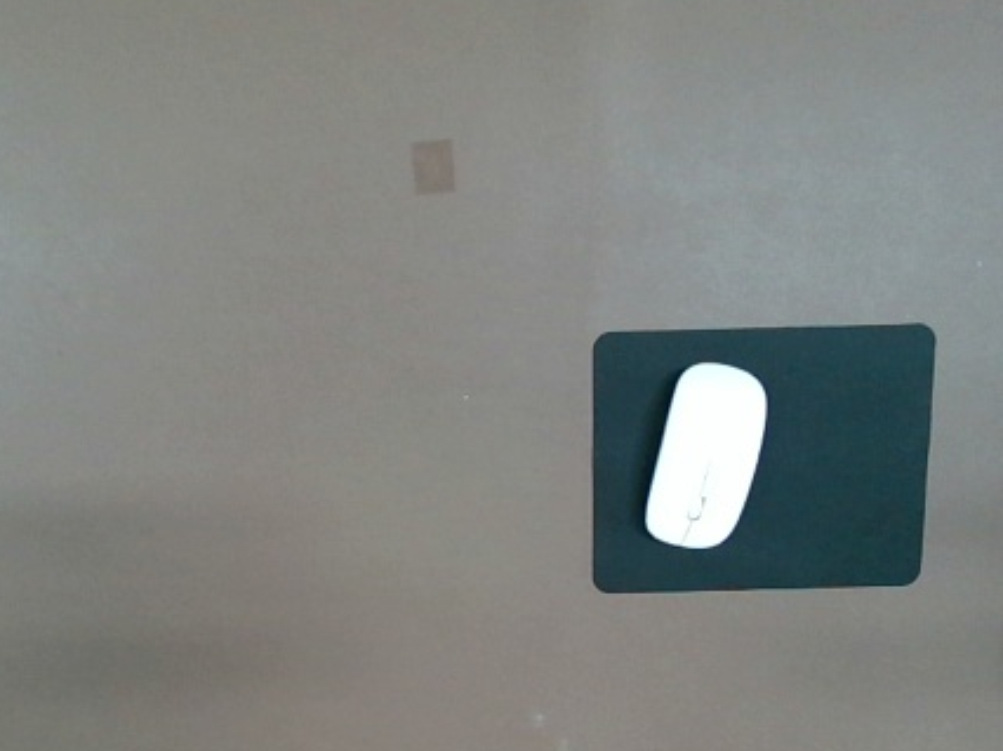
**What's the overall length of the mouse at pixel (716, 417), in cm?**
11 centimetres.

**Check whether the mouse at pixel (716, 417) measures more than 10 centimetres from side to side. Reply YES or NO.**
NO.

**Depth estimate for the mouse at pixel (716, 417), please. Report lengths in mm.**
548 millimetres.

